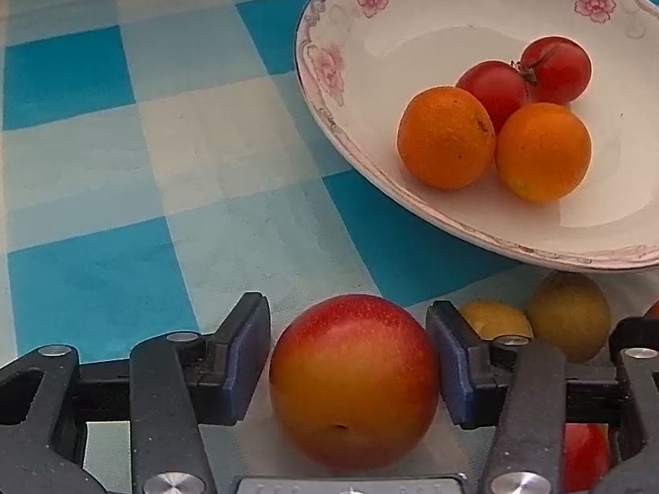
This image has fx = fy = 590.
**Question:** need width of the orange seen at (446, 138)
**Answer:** Roughly 3.2 centimetres

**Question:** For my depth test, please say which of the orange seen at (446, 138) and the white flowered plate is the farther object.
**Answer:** The white flowered plate

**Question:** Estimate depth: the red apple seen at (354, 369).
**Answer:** Roughly 11.6 centimetres

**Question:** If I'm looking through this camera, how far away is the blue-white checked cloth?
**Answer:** Roughly 20.0 centimetres

